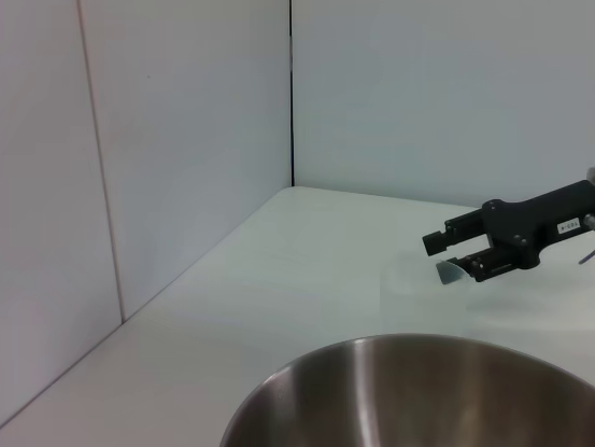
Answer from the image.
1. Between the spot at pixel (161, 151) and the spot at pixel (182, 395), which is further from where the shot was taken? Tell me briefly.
It would be the spot at pixel (161, 151).
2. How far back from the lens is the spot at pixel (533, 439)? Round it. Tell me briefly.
It's roughly 38 cm from the lens.
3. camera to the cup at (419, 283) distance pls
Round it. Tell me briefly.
I'd say 65 cm.
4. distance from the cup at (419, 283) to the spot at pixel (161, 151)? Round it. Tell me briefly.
Close to 28 cm.
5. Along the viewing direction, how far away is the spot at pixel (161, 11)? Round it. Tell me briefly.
That's 58 cm.
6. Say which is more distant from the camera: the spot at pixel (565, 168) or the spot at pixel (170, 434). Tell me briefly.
It's the spot at pixel (565, 168).
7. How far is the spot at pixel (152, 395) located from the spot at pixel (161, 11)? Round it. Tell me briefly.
Estimated: 32 cm.
